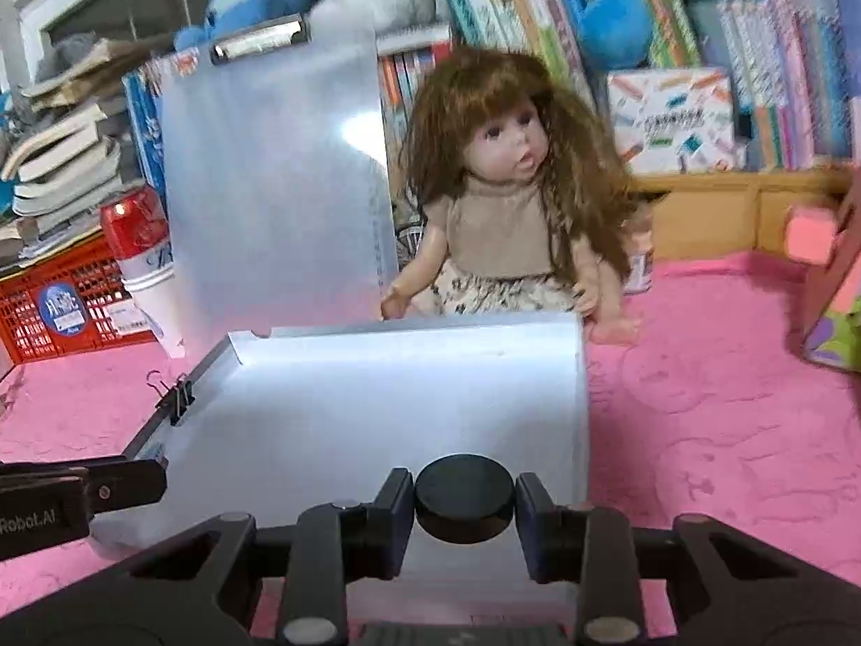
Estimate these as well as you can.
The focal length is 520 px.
Going by the photo, to move the red crate at (85, 274) to where the black disc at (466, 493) is, would you go right or left? Answer: right
Across the image, toward the red crate at (85, 274), which way does the doll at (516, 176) need to go? Left or right? Answer: left
The black disc narrower than 2 inches? Answer: Yes.
Which is it in the photo: is the red crate at (85, 274) up or down from the black disc? Answer: up
in the photo, does the doll have to go down or up to get to the red crate at (85, 274)? Answer: down
